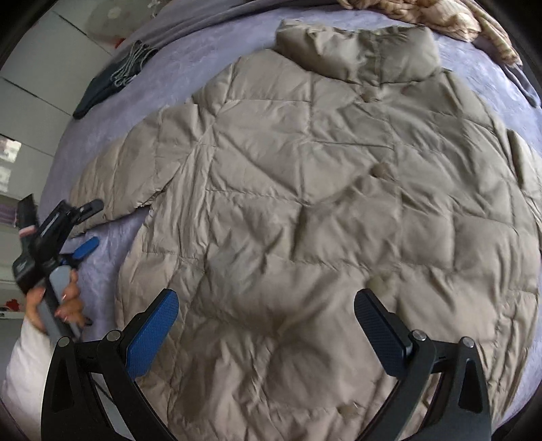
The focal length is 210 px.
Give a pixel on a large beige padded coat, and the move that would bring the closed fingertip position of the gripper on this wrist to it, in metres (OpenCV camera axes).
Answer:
(322,203), offset (0.045, -0.059, 0.037)

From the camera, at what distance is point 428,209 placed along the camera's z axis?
0.135m

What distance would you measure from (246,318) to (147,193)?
18.6 cm

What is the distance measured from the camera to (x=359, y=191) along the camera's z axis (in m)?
0.160

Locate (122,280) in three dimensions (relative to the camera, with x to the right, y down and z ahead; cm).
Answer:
(-16.8, 5.8, 19.5)

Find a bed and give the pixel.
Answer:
(84, 149)

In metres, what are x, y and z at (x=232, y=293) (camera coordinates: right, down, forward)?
(-0.028, 0.052, 0.163)

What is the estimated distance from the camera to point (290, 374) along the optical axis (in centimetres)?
12.5

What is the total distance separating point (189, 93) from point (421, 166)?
0.348 m

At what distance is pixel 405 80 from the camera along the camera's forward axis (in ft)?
0.506

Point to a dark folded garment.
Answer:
[112, 78]

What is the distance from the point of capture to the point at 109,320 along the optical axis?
0.240 metres

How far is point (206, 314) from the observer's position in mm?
171

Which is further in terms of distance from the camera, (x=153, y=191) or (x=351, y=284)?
(x=153, y=191)

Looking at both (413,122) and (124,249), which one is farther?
(124,249)

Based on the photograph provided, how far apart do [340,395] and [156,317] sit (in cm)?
13.5

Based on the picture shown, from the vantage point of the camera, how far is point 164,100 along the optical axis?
29.3 centimetres

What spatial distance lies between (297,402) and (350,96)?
29.7 centimetres

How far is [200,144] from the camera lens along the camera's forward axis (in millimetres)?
216

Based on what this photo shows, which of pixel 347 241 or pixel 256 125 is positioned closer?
pixel 347 241
